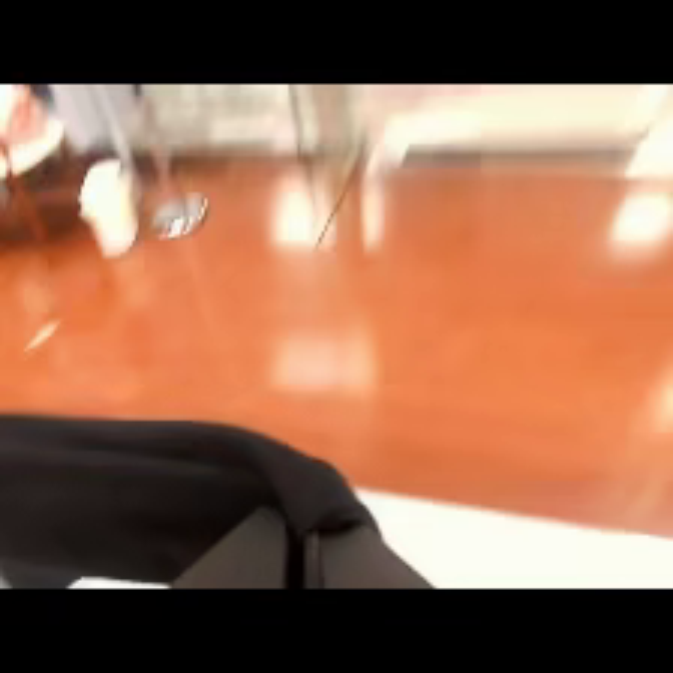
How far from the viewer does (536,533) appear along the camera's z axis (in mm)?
731
